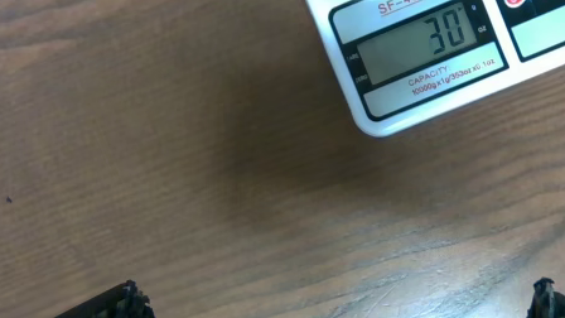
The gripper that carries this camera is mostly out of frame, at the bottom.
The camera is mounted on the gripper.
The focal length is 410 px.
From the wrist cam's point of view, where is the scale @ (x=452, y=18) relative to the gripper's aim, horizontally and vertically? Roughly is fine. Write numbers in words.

Two inches to the right and two inches up.

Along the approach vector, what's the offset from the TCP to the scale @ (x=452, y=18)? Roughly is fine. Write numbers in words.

Five inches.

